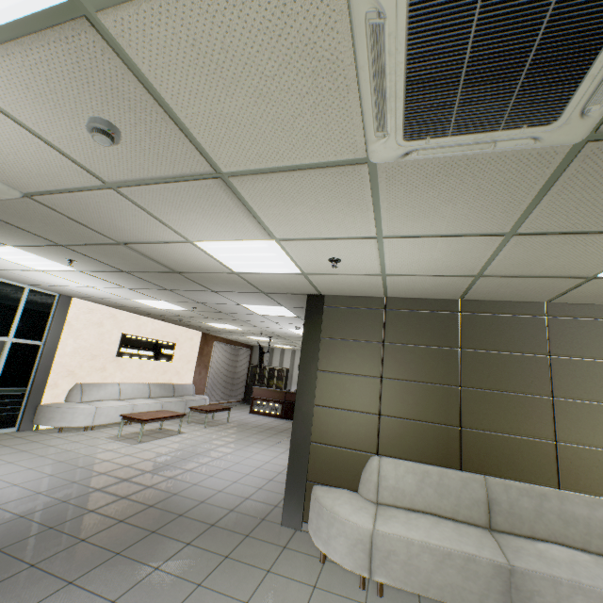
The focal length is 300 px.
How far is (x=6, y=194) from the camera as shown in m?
2.60

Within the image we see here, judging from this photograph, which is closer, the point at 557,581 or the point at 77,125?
the point at 77,125

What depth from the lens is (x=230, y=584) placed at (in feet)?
9.52

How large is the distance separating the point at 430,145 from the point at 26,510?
576 centimetres

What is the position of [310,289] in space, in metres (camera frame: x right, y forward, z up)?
(0.14, 4.61, 0.18)

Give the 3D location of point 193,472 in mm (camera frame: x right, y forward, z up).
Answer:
(-2034, 5684, -3224)

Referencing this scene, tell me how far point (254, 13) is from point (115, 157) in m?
1.41

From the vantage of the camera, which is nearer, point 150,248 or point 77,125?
point 77,125

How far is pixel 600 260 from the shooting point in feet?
8.62

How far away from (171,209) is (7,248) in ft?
11.6

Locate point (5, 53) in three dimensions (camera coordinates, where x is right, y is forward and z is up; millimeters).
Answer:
(-1341, 1364, 1123)

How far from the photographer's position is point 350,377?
4.38 metres

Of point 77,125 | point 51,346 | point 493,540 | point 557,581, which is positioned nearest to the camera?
point 77,125

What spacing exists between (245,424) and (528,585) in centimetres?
946

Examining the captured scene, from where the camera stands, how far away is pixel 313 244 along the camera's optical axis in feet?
9.81

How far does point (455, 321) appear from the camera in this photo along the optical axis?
417cm

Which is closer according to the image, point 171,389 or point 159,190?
point 159,190

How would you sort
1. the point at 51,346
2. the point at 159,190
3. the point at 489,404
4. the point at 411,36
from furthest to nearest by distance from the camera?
the point at 51,346
the point at 489,404
the point at 159,190
the point at 411,36

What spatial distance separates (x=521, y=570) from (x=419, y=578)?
89 cm

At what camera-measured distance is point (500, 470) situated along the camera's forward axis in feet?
11.9

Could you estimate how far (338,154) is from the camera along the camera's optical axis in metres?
1.74

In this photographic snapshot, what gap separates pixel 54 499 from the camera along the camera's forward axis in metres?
4.09

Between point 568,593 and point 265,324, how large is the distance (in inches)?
287
